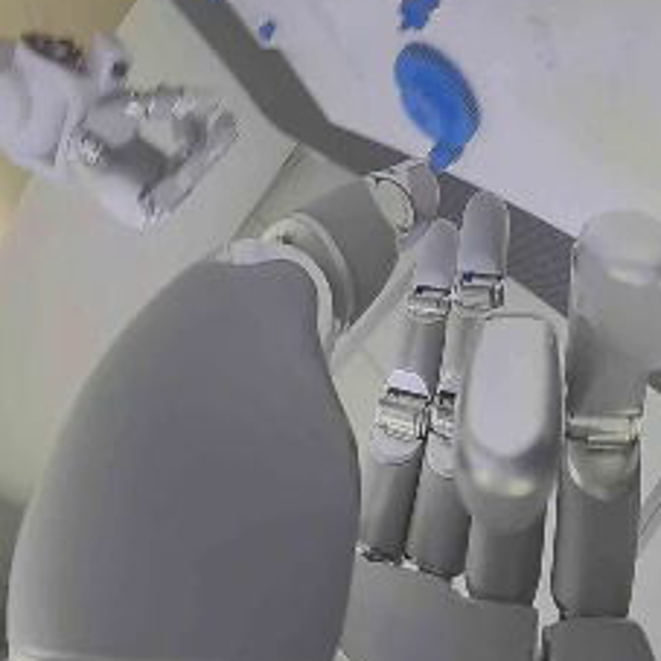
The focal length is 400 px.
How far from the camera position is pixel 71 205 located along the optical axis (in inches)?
43.21

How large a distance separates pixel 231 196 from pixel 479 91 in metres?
1.344

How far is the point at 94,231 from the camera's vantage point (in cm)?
117.7

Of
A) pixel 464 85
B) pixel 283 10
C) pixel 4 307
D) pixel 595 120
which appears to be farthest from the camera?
pixel 4 307

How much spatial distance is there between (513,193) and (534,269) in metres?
0.071

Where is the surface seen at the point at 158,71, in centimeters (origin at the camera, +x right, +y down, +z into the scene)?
(-54.4, -65.9, 108.8)

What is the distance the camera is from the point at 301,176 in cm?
168.6

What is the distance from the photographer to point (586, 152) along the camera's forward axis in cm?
16.2

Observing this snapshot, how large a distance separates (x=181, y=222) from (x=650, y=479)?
1.510 m

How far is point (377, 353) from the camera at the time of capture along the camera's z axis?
3.890 feet

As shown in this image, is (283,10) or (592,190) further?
(283,10)

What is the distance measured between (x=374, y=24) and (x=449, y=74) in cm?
6.5

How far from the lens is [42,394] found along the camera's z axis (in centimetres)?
126.3

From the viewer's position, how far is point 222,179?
135.9 centimetres

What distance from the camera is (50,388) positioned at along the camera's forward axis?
4.199 feet

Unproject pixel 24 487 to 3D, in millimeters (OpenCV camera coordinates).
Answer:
(-1292, 531, 1328)

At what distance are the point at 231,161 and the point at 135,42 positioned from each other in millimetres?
472

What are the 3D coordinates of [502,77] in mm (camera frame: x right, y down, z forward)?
(86, -102, 172)

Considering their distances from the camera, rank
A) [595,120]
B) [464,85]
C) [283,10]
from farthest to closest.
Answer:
[283,10] → [464,85] → [595,120]

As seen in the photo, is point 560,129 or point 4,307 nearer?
point 560,129

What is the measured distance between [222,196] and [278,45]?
112.5cm

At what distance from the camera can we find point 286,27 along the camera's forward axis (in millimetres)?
309
